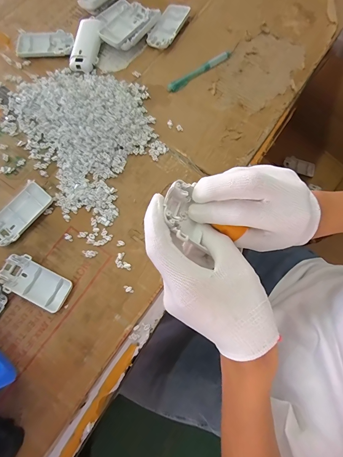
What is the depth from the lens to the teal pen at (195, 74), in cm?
45.7
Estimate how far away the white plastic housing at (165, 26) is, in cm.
47.8
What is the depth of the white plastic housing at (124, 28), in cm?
47.1
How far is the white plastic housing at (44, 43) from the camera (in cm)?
46.9
